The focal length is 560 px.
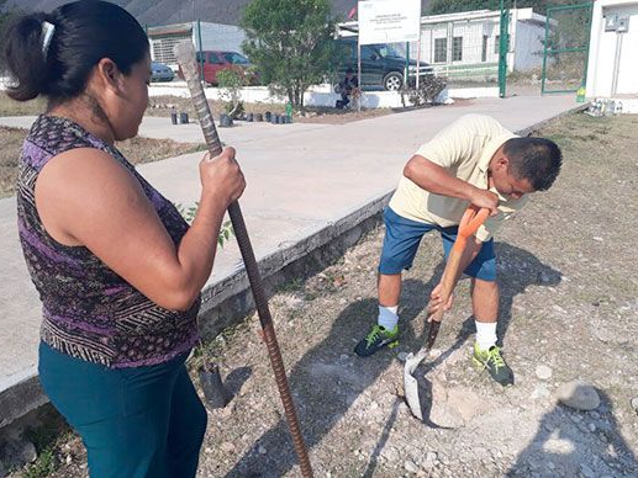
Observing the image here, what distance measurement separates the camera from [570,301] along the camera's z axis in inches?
140

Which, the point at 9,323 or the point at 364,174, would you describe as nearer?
the point at 9,323

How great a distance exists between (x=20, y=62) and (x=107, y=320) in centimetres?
60

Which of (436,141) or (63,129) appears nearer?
(63,129)

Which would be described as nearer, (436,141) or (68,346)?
(68,346)

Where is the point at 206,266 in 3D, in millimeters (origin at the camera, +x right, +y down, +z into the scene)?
(-239, 59, 1193)

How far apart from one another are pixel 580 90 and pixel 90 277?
1490cm

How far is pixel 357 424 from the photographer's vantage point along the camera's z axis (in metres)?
2.55

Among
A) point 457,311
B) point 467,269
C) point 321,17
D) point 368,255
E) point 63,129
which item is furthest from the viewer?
point 321,17

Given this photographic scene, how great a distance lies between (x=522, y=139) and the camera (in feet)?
7.91

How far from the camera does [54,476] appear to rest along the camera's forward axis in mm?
2200

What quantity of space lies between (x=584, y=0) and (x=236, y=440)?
98.0 ft

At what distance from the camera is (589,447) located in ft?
7.97

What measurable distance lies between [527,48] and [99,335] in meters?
30.4

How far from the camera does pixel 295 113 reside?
1411 cm

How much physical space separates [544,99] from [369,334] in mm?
14023

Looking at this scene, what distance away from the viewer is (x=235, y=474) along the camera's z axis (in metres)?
2.28

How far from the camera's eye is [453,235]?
2.92 meters

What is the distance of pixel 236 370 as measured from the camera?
9.49 feet

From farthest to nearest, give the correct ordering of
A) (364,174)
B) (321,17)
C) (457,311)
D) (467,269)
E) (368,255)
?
1. (321,17)
2. (364,174)
3. (368,255)
4. (457,311)
5. (467,269)

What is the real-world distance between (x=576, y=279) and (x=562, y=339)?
919 mm

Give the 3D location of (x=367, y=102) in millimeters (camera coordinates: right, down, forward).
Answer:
(1316, -3730, 15303)

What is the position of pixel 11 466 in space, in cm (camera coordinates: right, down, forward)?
(-120, 89, 218)
